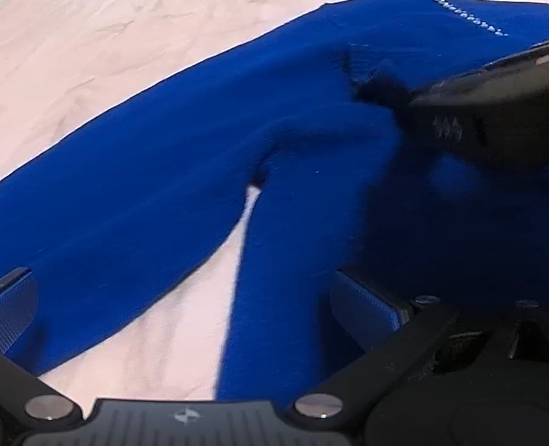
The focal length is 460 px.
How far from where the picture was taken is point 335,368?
154 mm

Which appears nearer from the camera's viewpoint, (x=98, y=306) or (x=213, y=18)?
(x=98, y=306)

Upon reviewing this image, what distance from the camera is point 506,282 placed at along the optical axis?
0.544 ft

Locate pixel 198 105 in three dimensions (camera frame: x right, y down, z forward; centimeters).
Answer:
(-4.2, -6.6, 25.1)

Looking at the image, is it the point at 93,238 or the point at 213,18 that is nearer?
the point at 93,238

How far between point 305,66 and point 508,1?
0.200 meters

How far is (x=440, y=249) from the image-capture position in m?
0.179

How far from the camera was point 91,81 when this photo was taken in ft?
0.958

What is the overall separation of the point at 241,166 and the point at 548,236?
143 mm

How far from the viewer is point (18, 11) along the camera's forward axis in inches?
16.53

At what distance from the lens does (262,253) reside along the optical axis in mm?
187

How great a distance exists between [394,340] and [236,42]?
0.265 m

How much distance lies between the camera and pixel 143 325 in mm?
172

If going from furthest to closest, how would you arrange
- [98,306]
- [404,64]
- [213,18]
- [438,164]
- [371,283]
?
[213,18], [404,64], [438,164], [98,306], [371,283]

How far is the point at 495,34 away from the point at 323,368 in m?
0.255

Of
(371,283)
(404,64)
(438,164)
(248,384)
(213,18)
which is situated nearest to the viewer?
(371,283)

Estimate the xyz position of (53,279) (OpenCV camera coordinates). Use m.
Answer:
(-0.094, 0.026, 0.181)

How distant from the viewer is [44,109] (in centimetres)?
27.8

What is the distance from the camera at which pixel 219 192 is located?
0.199 meters

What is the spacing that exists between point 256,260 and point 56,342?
8.8 cm

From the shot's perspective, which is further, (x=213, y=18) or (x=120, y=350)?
(x=213, y=18)

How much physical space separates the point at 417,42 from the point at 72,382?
27.1cm

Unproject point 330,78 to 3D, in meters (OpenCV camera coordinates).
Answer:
(0.034, -0.082, 0.256)
